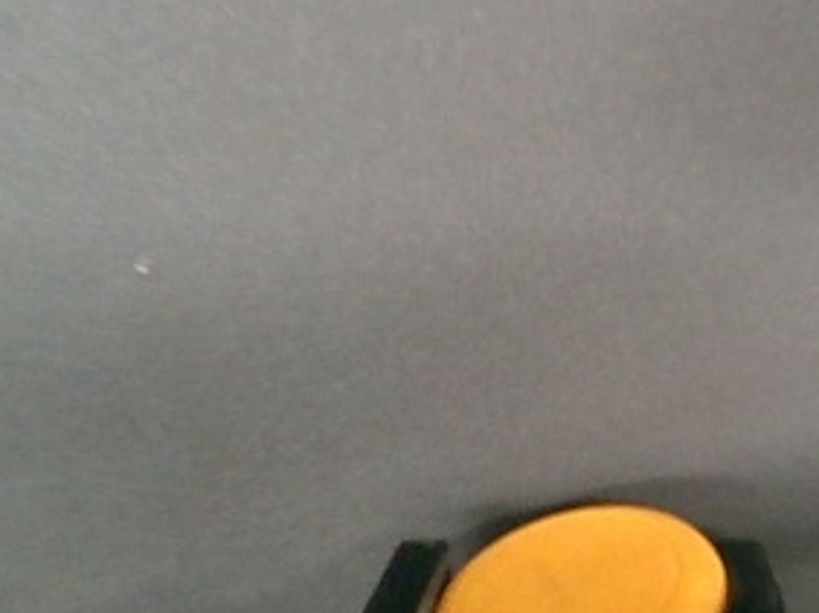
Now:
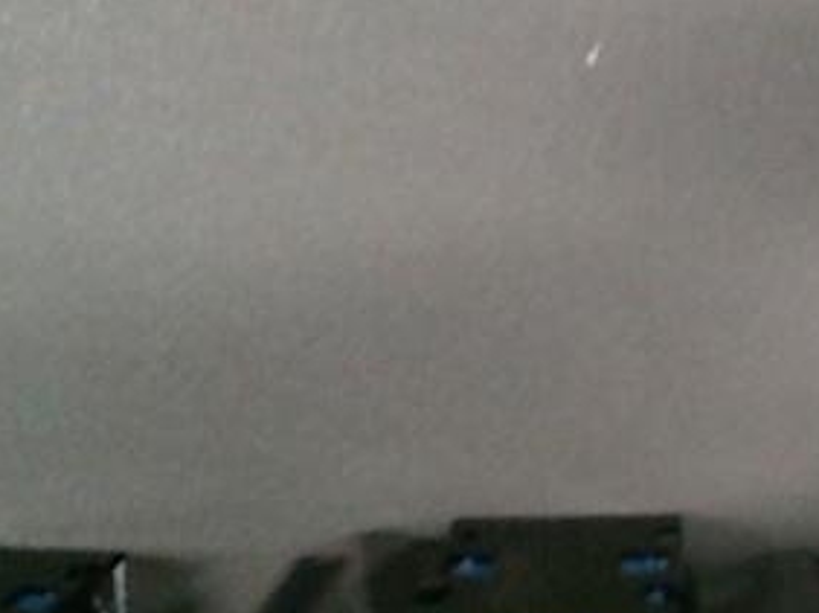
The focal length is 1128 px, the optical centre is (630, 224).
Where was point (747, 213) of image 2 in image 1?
[303, 395]
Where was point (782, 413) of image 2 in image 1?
[358, 570]
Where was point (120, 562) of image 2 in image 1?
out of view
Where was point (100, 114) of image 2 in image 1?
out of view
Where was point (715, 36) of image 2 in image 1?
[255, 240]
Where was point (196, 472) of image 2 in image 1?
out of view
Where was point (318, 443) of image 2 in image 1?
out of view
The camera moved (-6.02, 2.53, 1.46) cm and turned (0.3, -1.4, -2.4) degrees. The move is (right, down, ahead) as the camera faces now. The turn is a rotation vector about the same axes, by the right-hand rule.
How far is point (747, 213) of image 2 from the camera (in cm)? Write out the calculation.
Match in image 1: (303, 395)
Lens distortion: small
Without the rotation = (303, 395) rotated by (-0.3, 1.4, 2.4) degrees = (325, 387)
Disparity in x = 325 − 747 = -422 px
Pixels from centre = 325 − 630 = -305 px
Depth = (focal length × move right − pixels from centre × move ahead) ÷ disparity = (1128 × (-6.02) − (-305) × 1.46) ÷ (-422) = (-6790.56 − (-445.3)) ÷ (-422) = -6345.26 ÷ (-422) = 15.0 cm
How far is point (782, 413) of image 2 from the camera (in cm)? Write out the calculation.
Match in image 1: (358, 570)
Lens distortion: small
Without the rotation = (358, 570) rotated by (-0.3, 1.4, 2.4) degrees = (372, 563)
Disparity in x = 372 − 782 = -410 px
Pixels from centre = 372 − 630 = -258 px
Depth = (focal length × move right − pixels from centre × move ahead) ÷ disparity = (1128 × (-6.02) − (-258) × 1.46) ÷ (-410) = (-6790.56 − (-376.68)) ÷ (-410) = -6413.88 ÷ (-410) = 15.6 cm
